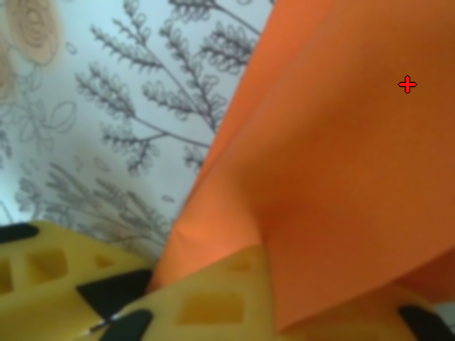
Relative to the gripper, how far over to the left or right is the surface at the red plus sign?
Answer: Right: 0.7 in
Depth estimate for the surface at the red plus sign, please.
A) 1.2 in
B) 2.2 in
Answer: B
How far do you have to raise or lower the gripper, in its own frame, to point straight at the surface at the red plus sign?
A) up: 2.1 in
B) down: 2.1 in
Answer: A
